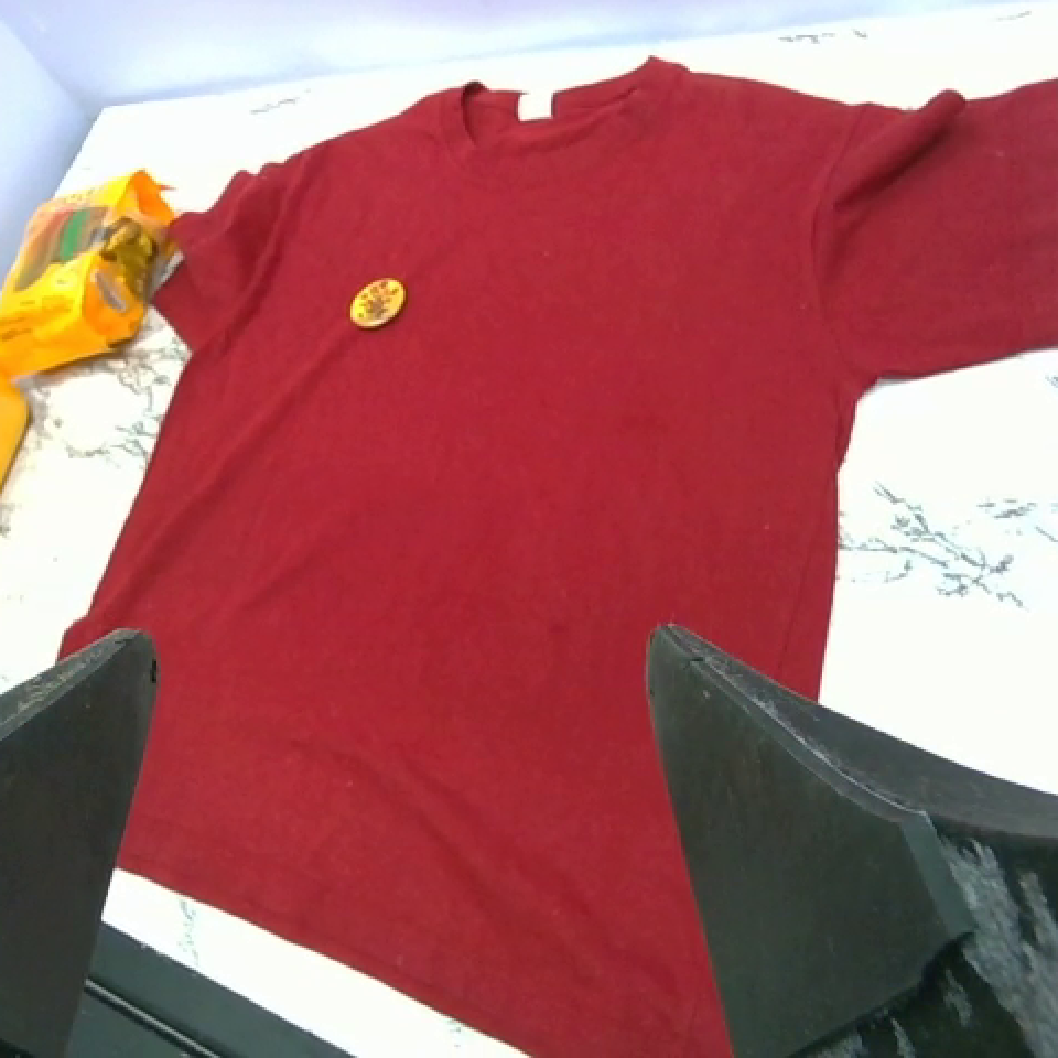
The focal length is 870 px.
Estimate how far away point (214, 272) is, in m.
0.71
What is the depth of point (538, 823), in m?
0.45
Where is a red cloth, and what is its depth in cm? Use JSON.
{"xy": [408, 545], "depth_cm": 55.2}
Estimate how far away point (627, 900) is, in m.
0.42
